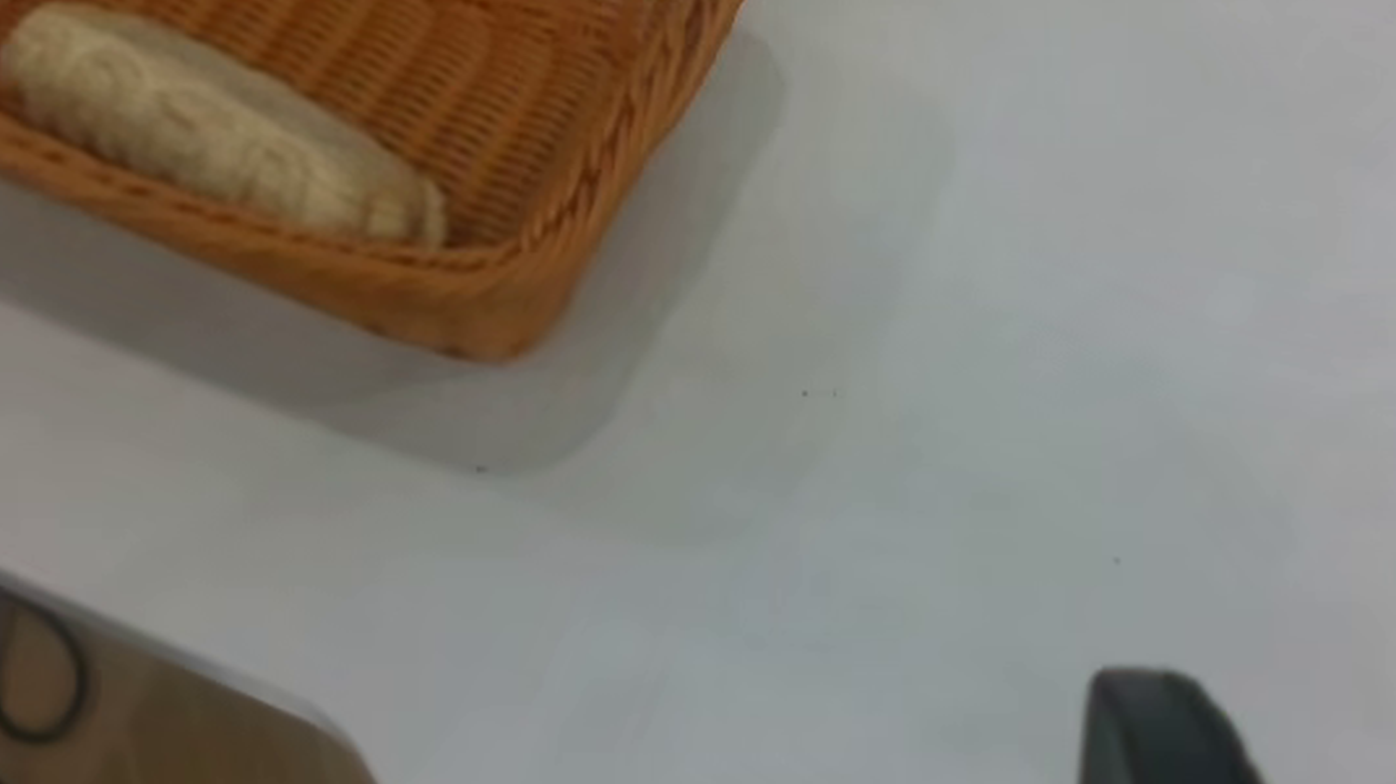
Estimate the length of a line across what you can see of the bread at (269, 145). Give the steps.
True size ≈ 13.7 cm
Edge pixels: (10, 42), (443, 215)
Size in the image = √((443 − 10)² + (215 − 42)²) = 466 px
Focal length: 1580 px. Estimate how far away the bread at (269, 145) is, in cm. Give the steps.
Distance = focal length × true size / size in the image = 1580 × 13.7 / 466 = 46.5 cm
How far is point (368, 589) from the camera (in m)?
0.45
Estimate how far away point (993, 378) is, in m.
0.49
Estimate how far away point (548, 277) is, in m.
0.40
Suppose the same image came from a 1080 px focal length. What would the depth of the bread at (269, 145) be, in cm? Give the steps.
Distance = focal length × true size / size in the image = 1080 × 13.7 / 466 = 31.8 cm
